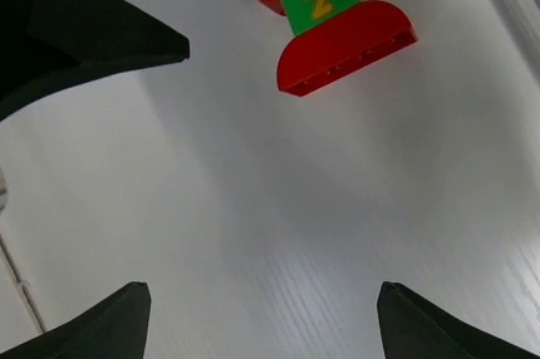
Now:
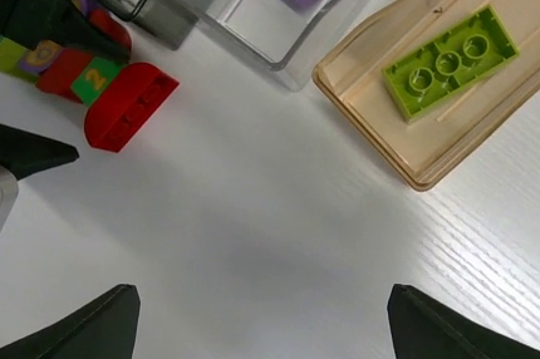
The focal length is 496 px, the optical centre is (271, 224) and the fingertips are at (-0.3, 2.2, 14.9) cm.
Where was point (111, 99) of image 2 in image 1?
[328, 41]
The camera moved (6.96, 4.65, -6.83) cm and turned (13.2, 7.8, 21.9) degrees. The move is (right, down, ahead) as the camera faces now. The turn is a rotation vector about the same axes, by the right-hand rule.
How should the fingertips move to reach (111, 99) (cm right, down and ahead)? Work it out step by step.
Match in image 1: (328, 41)
Lens distortion: small
Without the rotation = (328, 41) rotated by (-13.2, -7.8, -21.9) degrees = (213, 165)
Shift in x = 213 - 111 = 102 px
Pixels from centre = 213 - 271 = -58 px
Depth = (focal length * move right - pixels from centre * move ahead) / shift = (496 * 6.96 - (-58) * (-6.83)) / 102 = (3452.16 - 396.14) / 102 = 3056.02 / 102 = 30.0 cm
Right of the camera = (x - centre x) * depth / focal length = (111 - 271) * 30.0 / 496 = -9.7 cm
Down from the camera = (y - centre y) * depth / focal length = (99 - 224) * 30.0 / 496 = -7.6 cm
Offset = (right, down, depth) - fingertips = (-9.7, -7.6, 30.0) - (-0.3, 2.2, 14.9) = (-9.4, -9.8, 15.1) cm
Between the fingers? no
